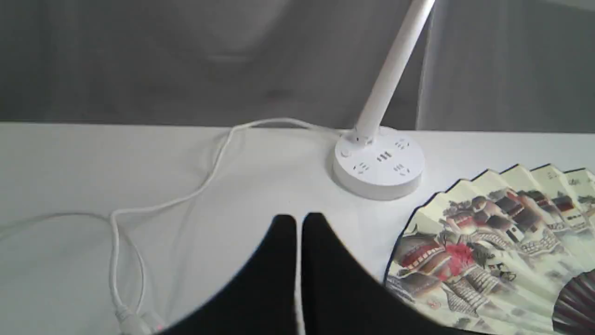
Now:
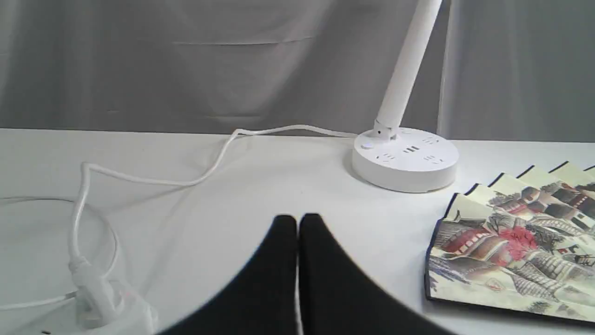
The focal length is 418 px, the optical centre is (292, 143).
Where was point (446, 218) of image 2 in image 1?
[406, 231]
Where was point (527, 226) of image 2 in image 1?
[468, 243]
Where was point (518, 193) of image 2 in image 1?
[469, 201]
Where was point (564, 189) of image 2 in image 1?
[507, 198]
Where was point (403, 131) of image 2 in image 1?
[379, 132]
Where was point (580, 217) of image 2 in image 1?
[513, 230]
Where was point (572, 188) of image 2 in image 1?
[515, 196]
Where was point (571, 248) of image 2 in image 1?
[498, 265]
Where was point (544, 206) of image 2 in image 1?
[487, 217]
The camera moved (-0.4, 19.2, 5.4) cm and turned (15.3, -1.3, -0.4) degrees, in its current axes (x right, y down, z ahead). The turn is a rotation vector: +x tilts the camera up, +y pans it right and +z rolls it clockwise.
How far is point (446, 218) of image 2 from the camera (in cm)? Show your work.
Match in image 1: (406, 231)
Lens distortion: small
With the camera's turn undone = (406, 231) rotated by (-15.3, 1.3, 0.4) degrees = (427, 360)
Parallax in y = 360 - 218 = 142 px
Pixels from centre = 360 - 143 = 217 px
Depth = (focal length * move down - pixels from centre * move ahead) / parallax = (418 * 19.2 - 217 * 5.4) / 142 = (8025.6 - 1171.8) / 142 = 6853.8 / 142 = 48.3 cm
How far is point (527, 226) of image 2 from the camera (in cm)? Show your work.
Match in image 1: (468, 243)
Lens distortion: small
With the camera's turn undone = (468, 243) rotated by (-15.3, 1.3, 0.4) degrees = (498, 376)
Parallax in y = 376 - 226 = 150 px
Pixels from centre = 376 - 143 = 233 px
Depth = (focal length * move down - pixels from centre * move ahead) / parallax = (418 * 19.2 - 233 * 5.4) / 150 = (8025.6 - 1258.2) / 150 = 6767.4 / 150 = 45.1 cm
